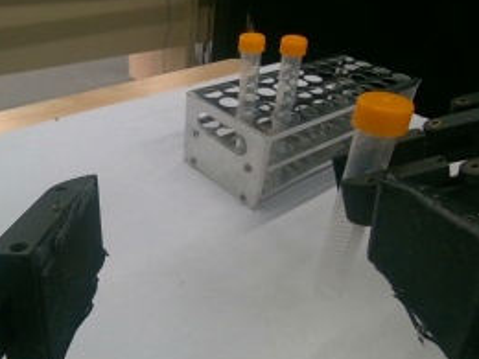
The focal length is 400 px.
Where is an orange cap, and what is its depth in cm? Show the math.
Pixel: (384, 107)
Opposite edges: (356, 107), (410, 120)
Apparent size = √((410 - 356)² + (120 - 107)²) = 56 px
Real size ≈ 2.0 cm
Depth = focal length · real size / apparent size = 400 · 2.0 / 56 = 14.3 cm
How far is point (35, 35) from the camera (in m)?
1.481
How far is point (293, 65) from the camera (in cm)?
33.1
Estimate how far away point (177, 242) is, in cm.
31.3
